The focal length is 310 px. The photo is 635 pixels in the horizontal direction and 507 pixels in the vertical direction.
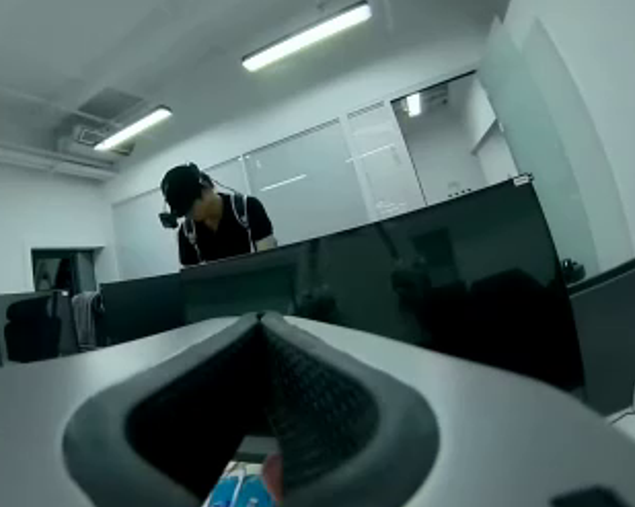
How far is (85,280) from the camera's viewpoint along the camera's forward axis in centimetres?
382.6

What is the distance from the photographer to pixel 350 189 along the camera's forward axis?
2925 millimetres

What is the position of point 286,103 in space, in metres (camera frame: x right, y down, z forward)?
(-0.294, -1.555, 2.970)

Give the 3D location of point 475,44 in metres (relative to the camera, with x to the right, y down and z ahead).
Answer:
(1.591, -1.845, 2.384)

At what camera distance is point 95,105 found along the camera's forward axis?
120.39 inches

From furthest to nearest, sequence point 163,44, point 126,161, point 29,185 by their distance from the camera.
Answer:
point 126,161, point 29,185, point 163,44

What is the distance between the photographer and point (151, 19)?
206.2 cm

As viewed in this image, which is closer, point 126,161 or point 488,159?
point 488,159

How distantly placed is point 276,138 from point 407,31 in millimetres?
1753

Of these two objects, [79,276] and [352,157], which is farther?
[79,276]

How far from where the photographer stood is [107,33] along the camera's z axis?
79.13 inches

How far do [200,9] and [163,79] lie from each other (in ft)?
4.581

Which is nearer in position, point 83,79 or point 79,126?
point 83,79

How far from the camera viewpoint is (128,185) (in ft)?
12.254

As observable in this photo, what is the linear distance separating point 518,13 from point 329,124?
191.8 cm

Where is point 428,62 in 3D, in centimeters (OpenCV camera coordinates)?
(112.9, -173.0, 253.8)

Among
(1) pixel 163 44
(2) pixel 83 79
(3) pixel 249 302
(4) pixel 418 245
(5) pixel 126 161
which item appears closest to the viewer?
(4) pixel 418 245

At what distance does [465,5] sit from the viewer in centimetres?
232.3

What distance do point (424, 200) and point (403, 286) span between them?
98.71 inches

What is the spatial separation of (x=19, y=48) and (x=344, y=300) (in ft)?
11.599

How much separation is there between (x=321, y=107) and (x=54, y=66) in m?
2.935

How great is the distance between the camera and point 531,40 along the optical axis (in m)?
1.726

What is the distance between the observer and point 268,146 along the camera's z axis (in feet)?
10.181
